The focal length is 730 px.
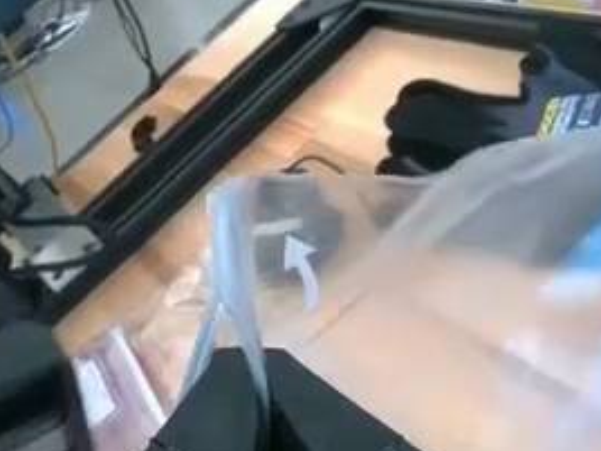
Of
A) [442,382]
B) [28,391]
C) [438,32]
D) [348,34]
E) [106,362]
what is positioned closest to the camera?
[28,391]

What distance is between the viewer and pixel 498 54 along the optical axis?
0.515m

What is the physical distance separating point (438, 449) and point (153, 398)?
16.3 centimetres

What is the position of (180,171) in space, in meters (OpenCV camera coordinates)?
(-0.096, -0.042, 0.573)

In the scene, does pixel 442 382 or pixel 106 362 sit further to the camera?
pixel 106 362

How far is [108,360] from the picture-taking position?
441 millimetres

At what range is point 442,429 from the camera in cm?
34.0

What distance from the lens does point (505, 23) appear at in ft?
1.650

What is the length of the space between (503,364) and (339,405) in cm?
28.2

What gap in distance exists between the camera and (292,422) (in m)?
0.081

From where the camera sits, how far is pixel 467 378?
1.161ft

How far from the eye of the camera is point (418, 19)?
1.873 ft

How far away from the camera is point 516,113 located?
43.1 centimetres

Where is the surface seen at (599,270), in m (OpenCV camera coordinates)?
(0.136, 0.021, 0.359)

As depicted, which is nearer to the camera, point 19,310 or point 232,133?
point 19,310

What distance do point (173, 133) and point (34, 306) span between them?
18.7 centimetres

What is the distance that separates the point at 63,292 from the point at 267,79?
24.3cm
